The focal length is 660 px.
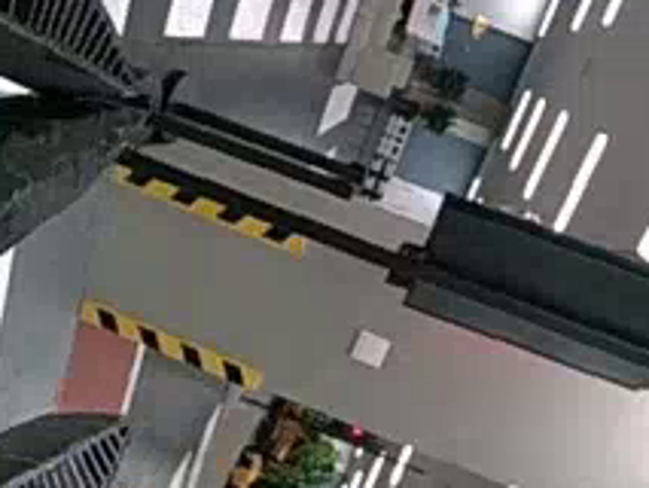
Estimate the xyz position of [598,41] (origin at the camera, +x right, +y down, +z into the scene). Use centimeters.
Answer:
(299.8, -221.7, 703.4)

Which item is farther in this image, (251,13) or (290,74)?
(290,74)

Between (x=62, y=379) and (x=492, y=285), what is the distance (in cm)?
186.4

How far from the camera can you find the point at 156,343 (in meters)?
2.65

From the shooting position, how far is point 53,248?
2.24 metres

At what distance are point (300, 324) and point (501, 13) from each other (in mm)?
8238

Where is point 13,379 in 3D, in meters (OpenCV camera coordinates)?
(-1.069, 0.470, 2.330)

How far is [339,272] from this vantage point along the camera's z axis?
2.40 metres

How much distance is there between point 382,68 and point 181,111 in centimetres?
381.2

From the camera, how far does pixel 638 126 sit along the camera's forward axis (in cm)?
515.6

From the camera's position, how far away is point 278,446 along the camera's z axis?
304.07 inches

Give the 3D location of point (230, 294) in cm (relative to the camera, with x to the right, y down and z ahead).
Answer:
(-34.8, 18.9, 249.2)

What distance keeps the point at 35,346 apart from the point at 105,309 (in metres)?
0.31

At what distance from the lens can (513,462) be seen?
2457 mm

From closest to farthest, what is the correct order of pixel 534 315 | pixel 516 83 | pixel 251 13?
1. pixel 534 315
2. pixel 251 13
3. pixel 516 83

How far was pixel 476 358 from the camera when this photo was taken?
238.8cm

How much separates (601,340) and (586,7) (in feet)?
24.03

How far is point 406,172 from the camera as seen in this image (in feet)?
33.07

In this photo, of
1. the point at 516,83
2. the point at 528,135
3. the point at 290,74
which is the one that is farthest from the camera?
the point at 516,83

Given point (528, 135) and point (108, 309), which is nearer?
point (108, 309)

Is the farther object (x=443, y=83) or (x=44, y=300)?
(x=443, y=83)

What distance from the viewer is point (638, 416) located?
7.645 feet

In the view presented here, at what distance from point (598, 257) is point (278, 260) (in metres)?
1.16
